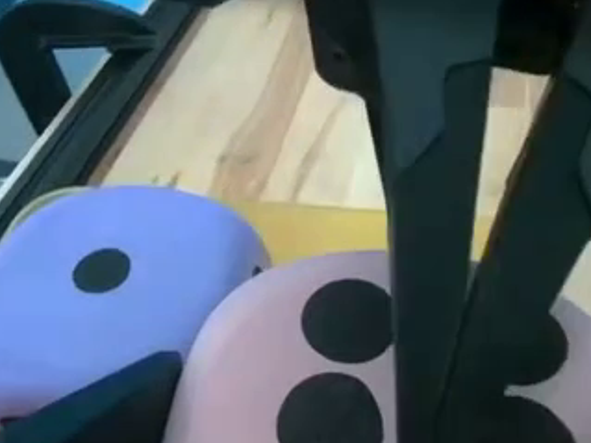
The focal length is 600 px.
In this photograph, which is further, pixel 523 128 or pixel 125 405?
pixel 523 128

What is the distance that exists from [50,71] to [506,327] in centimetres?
38.4

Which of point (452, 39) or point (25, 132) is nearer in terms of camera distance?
point (452, 39)

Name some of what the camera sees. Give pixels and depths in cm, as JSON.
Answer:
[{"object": "purple die", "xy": [99, 303], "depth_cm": 17.7}, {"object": "pink die", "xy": [217, 395], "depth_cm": 9.4}]

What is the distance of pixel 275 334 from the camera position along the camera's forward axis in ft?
0.316

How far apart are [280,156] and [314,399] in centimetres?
25.5

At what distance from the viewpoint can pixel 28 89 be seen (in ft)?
1.329

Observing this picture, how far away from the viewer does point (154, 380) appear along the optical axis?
0.094 metres

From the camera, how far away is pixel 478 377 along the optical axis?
2.87 inches

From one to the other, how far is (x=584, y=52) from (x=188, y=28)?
15.16 inches

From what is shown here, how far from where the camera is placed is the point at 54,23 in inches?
14.92

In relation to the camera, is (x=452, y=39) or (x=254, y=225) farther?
(x=254, y=225)

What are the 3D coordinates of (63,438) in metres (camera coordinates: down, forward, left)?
(0.026, 0.073, 0.027)

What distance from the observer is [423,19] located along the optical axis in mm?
80

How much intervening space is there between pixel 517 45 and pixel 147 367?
0.286 ft

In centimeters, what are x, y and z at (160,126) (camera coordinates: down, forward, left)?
(-5.4, 36.3, 7.7)

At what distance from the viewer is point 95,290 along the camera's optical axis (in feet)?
0.592

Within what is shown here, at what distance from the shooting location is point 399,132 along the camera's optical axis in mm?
78
